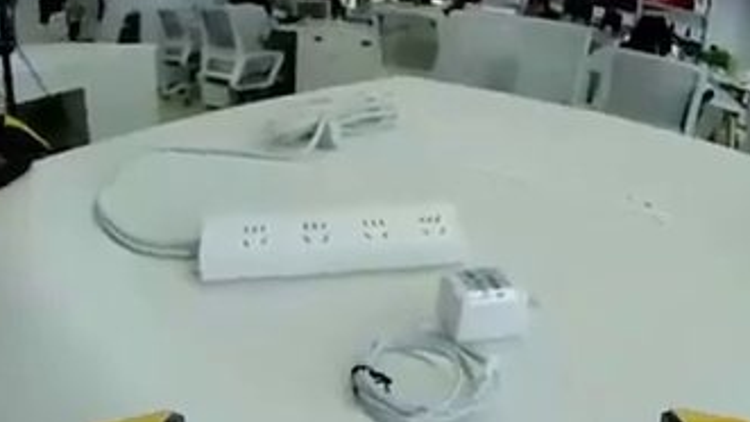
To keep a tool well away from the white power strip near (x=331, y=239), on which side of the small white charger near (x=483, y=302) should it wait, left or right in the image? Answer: right
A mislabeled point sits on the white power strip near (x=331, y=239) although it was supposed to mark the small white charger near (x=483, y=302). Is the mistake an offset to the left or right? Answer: left
